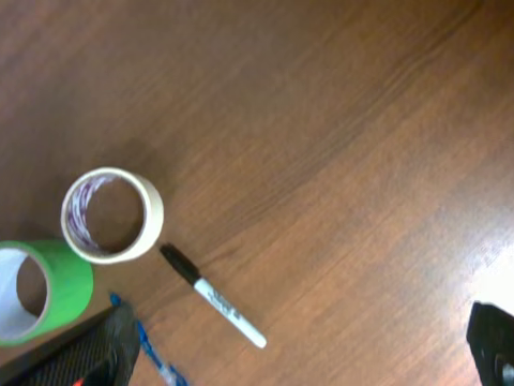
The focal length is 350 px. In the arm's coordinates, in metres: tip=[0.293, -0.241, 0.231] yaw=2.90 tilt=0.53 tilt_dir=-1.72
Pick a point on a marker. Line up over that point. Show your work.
Marker: at (177, 258)
Going straight down, the gripper lands at: (321, 254)
Offset right in the image ~ -0.140 m
Offset up in the image ~ -0.006 m
Image right, in the arm's axes = (cos(yaw), sin(yaw)) = (cos(2.90), sin(2.90)) = (-0.971, 0.239)
Image up, in the arm's axes = (-sin(yaw), cos(yaw)) = (-0.239, -0.971)
Move = offset right * image right + offset up * image up = -0.140 * (-0.971, 0.239) + (-0.006) * (-0.239, -0.971) = (0.137, -0.028) m
New position = tip + move = (0.293, -0.241) + (0.137, -0.028) = (0.430, -0.269) m
Length of the move = sqrt(0.137**2 + (-0.028)**2) = 0.140 m
Lined up before the move (within 0.02 m)? 0.140 >= 0.02, so no
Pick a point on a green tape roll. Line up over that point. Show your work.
Green tape roll: at (1, 323)
Going straight down, the gripper lands at: (321, 254)
Offset right in the image ~ -0.292 m
Offset up in the image ~ -0.064 m
Image right, in the arm's axes = (cos(yaw), sin(yaw)) = (cos(2.90), sin(2.90)) = (-0.971, 0.239)
Image up, in the arm's axes = (-sin(yaw), cos(yaw)) = (-0.239, -0.971)
Move = offset right * image right + offset up * image up = -0.292 * (-0.971, 0.239) + (-0.064) * (-0.239, -0.971) = (0.299, -0.008) m
New position = tip + move = (0.293, -0.241) + (0.299, -0.008) = (0.592, -0.249) m
Length of the move = sqrt(0.299**2 + (-0.008)**2) = 0.299 m
Lined up before the move (within 0.02 m)? 0.299 >= 0.02, so no
